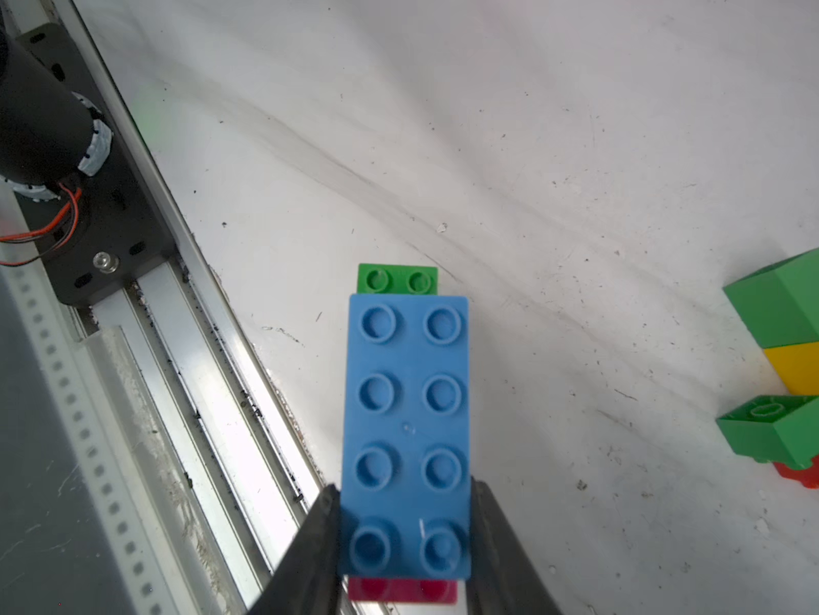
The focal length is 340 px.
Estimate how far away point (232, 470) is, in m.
0.190
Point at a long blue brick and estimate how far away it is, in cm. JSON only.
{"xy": [407, 426], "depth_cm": 8.6}
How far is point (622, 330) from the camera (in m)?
0.207
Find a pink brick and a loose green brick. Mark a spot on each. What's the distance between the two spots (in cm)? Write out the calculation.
Pink brick: pixel (404, 591), depth ≈ 8.4 cm
Loose green brick: pixel (397, 279), depth ≈ 13.2 cm
Offset in the image plane ≈ 7.5 cm
Depth offset = 13.2 - 8.4 = 4.8 cm
Straight-line distance = √(offset in the image plane² + depth offset²) = √(7.5² + 4.8²) = 8.9 cm
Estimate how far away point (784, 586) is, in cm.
17.8
